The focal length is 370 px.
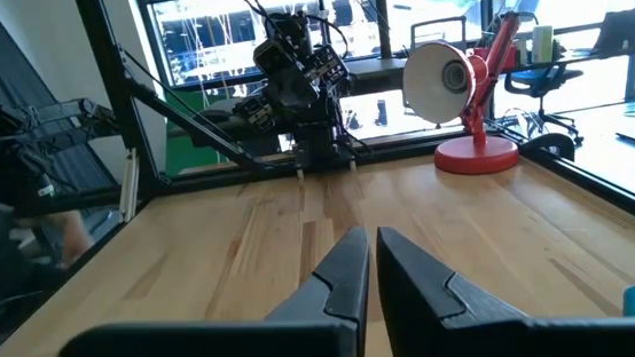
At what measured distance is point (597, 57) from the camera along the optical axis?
2283 millimetres

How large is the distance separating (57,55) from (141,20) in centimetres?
77.9

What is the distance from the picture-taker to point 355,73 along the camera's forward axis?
1.110 meters

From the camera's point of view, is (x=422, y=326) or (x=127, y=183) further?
(x=127, y=183)

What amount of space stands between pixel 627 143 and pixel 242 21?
339.5 centimetres

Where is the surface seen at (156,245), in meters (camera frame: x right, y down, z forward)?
(-0.243, 0.102, 0.579)

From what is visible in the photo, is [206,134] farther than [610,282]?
Yes

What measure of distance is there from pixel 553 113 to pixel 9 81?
431.1cm

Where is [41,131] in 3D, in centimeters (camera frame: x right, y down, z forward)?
(-60.5, -10.5, 84.9)

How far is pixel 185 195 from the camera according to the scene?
775 mm

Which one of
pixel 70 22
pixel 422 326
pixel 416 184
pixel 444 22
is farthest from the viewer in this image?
pixel 444 22

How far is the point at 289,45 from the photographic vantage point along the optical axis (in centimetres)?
59.8

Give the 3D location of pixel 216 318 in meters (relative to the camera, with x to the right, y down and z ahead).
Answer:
(-0.104, 0.145, 0.391)

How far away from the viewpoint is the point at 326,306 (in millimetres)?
62

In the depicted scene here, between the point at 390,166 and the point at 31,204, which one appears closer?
the point at 390,166

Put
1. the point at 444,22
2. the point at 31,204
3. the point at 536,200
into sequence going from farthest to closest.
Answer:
1. the point at 444,22
2. the point at 31,204
3. the point at 536,200

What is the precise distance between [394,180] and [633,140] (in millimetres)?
3207

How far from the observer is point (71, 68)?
2832 mm

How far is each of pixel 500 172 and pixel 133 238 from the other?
0.619 m

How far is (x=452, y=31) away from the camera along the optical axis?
10.497 ft

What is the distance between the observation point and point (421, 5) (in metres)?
3.268

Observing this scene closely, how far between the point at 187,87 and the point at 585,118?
3.705m

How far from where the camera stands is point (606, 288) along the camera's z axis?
12.78 inches
